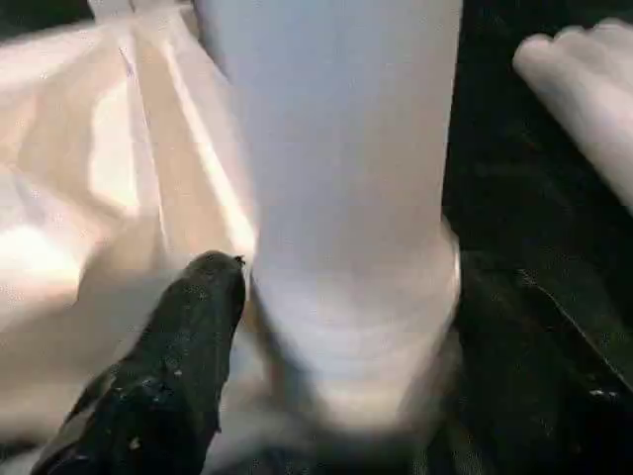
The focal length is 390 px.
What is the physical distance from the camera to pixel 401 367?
0.073 m

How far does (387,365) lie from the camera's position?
7.3 cm

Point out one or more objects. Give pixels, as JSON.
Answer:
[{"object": "upright leg", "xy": [337, 149]}]

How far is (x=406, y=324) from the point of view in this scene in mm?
72
